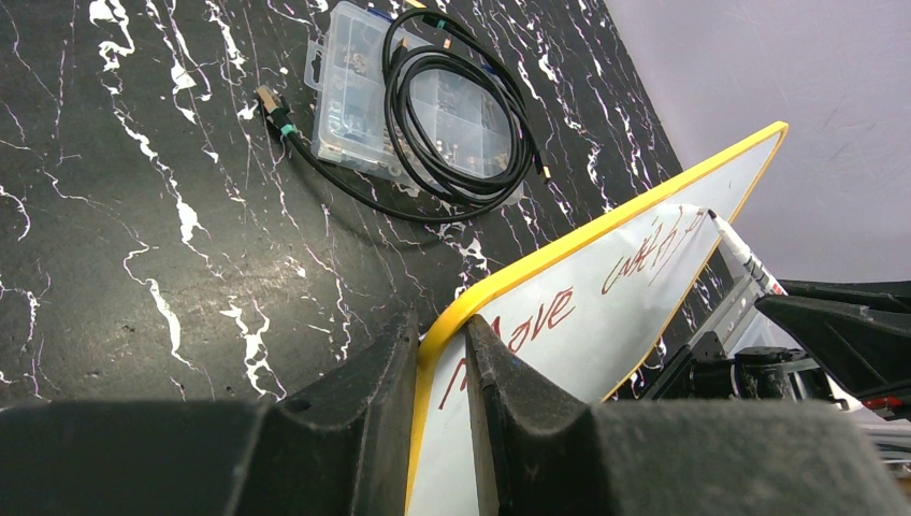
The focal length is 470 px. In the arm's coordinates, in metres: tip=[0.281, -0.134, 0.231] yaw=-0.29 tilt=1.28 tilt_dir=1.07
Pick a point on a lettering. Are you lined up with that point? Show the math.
Lettering: at (550, 311)
Going straight down, the gripper lands at: (439, 317)
Offset right in the image ~ 0.063 m
Offset up in the image ~ 0.014 m
Image right, in the arm's axes = (cos(yaw), sin(yaw)) = (cos(-0.29), sin(-0.29)) = (0.958, -0.286)
Image up, in the arm's axes = (-sin(yaw), cos(yaw)) = (0.286, 0.958)
Move = offset right * image right + offset up * image up = 0.063 * (0.958, -0.286) + 0.014 * (0.286, 0.958) = (0.064, -0.005) m
New position = tip + move = (0.281, -0.134) + (0.064, -0.005) = (0.345, -0.139) m
Distance to move = sqrt(0.064**2 + (-0.005)**2) = 0.064 m
Lined up (within 0.02 m)? 0.064 >= 0.02, so no
